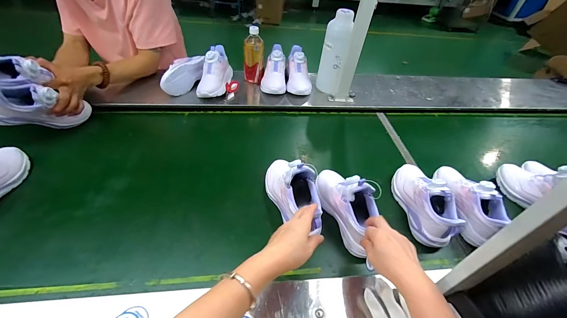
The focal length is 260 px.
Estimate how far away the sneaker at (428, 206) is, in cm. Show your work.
Edges: (406, 163), (446, 245)
Actual span across the line of sight ~ 21.3 cm
Span in pixels = sqrt((446 - 406)**2 + (245 - 163)**2) = 91 px
Depth = focal length * actual span / span in pixels = 260 * 21.3 / 91 = 60.9 cm
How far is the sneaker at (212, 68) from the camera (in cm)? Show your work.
Edges: (222, 45), (208, 98)
Actual span across the line of sight ~ 18.1 cm
Span in pixels = sqrt((222 - 208)**2 + (98 - 45)**2) = 55 px
Depth = focal length * actual span / span in pixels = 260 * 18.1 / 55 = 85.6 cm
